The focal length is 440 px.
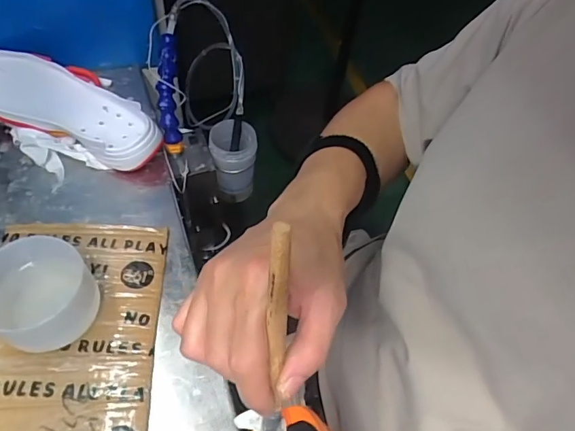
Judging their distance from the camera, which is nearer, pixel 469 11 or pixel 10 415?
pixel 10 415

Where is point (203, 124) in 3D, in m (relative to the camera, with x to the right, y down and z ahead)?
(-0.150, -0.164, 0.786)

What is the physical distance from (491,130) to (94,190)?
0.454 m

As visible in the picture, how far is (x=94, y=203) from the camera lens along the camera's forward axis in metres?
0.532

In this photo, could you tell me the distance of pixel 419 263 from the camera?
338 millimetres

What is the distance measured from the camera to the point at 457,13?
5.223 feet

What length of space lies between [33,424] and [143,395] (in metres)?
0.093

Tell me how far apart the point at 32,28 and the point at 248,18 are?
83.2 cm

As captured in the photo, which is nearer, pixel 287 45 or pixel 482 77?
pixel 482 77

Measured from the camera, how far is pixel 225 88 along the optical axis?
173.9 cm

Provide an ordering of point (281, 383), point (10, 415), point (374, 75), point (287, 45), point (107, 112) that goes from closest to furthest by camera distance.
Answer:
1. point (281, 383)
2. point (10, 415)
3. point (107, 112)
4. point (287, 45)
5. point (374, 75)

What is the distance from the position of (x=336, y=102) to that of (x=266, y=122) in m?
0.298

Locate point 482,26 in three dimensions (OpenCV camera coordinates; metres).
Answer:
(0.139, -0.135, 0.313)

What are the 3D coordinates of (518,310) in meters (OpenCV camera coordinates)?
(0.135, 0.056, 0.257)

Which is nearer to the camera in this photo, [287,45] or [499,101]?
[499,101]

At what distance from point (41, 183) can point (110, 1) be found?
0.820 feet

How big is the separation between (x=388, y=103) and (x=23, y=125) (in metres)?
0.456

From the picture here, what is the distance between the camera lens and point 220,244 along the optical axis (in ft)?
3.616

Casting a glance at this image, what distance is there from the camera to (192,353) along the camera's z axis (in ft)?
0.826

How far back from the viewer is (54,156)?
55.3 cm

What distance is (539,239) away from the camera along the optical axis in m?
0.236

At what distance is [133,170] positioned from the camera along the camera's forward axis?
1.836ft

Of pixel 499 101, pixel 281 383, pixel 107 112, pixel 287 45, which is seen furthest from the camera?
pixel 287 45
